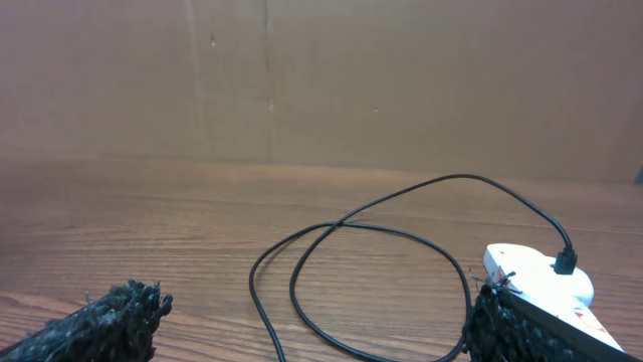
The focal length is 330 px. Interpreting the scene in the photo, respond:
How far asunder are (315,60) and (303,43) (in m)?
0.035

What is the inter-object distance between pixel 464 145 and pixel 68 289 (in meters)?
0.616

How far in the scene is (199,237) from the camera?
427 millimetres

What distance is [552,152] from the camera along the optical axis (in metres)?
0.580

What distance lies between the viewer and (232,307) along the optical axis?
0.326 metres

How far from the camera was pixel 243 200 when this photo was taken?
517mm

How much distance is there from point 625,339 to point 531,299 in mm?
110

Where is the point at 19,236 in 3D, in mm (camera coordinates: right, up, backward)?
(-394, -76, -426)

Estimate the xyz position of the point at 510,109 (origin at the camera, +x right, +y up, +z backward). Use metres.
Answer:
(0.332, 0.121, -0.559)

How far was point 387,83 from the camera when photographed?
569 millimetres

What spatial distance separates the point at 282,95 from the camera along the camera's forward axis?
59.8cm

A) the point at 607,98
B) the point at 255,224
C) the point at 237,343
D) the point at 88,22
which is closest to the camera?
the point at 237,343

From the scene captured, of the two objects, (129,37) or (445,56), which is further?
(129,37)

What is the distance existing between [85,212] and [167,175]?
0.148 meters

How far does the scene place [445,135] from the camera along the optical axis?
592 mm

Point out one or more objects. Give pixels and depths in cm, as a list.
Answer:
- plain brown cardboard wall (402, 80): 56.3 cm

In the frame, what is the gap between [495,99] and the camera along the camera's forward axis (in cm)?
55.6

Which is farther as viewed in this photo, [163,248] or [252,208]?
[252,208]
